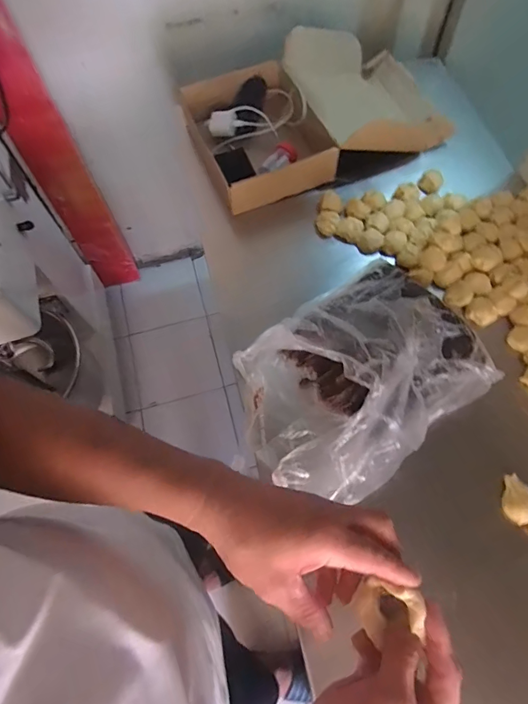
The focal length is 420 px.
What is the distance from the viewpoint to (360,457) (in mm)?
498

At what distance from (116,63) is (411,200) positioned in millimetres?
880

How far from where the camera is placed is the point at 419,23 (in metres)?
1.090

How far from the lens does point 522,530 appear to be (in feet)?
1.734

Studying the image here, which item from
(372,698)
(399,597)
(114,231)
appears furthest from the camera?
(114,231)

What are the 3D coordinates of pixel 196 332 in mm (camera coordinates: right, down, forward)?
(-255, -76, 1576)

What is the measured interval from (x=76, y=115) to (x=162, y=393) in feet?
2.954

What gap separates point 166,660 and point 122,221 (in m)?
1.442

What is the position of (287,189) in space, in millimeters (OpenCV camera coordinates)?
(42, -286, 734)

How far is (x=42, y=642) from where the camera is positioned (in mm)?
226

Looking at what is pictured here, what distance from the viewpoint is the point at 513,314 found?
0.637 metres

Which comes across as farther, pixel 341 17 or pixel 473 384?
pixel 341 17

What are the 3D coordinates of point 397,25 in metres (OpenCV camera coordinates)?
(0.355, -0.867, 1.105)

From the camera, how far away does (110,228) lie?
142.0 cm

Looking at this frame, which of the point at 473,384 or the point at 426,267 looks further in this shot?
the point at 426,267

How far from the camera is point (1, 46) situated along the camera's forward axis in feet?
3.007

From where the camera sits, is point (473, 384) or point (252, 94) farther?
point (252, 94)

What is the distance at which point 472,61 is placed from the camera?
3.338 feet

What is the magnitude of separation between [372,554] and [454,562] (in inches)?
11.30

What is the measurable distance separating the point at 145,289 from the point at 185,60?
0.837 metres

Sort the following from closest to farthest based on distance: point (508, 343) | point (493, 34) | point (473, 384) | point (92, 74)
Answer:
point (473, 384), point (508, 343), point (493, 34), point (92, 74)

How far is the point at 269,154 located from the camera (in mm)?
770

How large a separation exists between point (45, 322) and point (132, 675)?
108.0 centimetres
